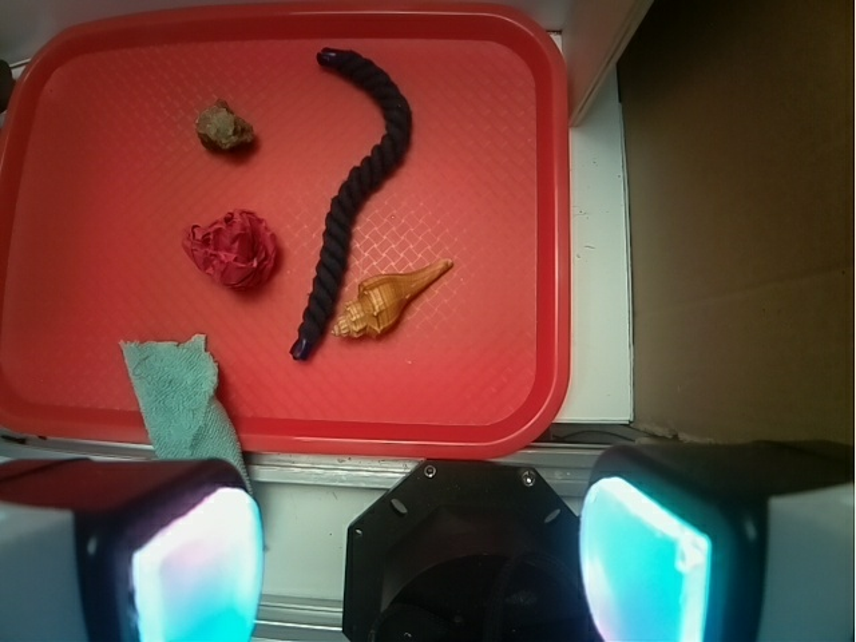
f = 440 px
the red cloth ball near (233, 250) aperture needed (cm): 5
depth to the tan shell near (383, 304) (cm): 26
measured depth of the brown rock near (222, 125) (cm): 27
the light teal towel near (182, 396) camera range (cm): 28
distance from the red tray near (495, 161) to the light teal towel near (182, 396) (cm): 26
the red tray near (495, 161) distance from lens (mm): 298
